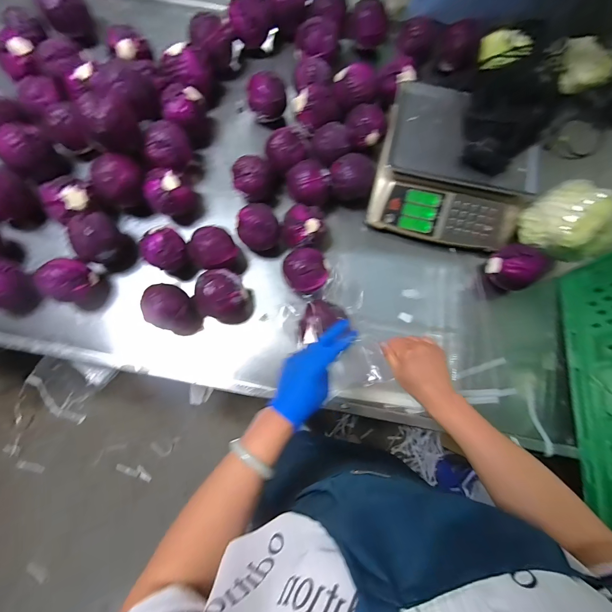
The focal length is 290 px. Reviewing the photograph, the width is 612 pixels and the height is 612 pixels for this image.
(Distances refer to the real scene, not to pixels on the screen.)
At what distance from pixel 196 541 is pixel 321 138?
2.367 ft

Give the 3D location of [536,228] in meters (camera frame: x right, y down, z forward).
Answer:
(0.430, -0.144, 0.547)

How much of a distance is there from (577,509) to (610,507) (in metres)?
0.25

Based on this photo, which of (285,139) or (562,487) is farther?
(285,139)

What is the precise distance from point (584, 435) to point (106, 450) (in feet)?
4.70

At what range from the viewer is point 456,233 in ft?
2.07

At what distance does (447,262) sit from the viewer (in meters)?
0.64

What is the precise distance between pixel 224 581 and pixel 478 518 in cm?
23.8

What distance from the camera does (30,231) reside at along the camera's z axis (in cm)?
64.1

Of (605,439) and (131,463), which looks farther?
(131,463)

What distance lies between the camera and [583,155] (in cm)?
63.4

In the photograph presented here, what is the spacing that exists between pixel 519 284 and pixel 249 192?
576 mm

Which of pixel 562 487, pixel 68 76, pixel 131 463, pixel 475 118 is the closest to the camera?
pixel 562 487

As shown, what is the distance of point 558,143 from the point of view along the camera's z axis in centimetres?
61.0

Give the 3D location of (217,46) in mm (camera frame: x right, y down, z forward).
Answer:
(-208, -609, 688)

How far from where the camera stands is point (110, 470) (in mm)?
1128

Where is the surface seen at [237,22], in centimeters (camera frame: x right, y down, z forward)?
(-16.2, -66.8, 69.3)

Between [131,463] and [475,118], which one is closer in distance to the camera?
[475,118]

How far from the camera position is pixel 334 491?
37.4 centimetres

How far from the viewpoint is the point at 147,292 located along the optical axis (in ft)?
1.80

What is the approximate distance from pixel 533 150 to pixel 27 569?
200.7cm

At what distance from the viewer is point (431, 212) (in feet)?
2.07

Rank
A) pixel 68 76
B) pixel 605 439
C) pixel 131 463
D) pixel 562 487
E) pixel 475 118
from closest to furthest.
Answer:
1. pixel 562 487
2. pixel 605 439
3. pixel 475 118
4. pixel 68 76
5. pixel 131 463
